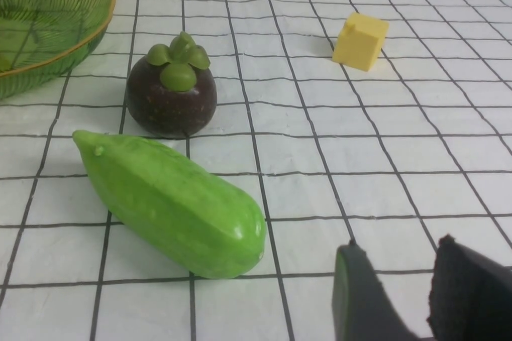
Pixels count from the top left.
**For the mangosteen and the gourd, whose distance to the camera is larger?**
The mangosteen.

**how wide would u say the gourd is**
4.9 cm.

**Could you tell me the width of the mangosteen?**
6.5 cm.

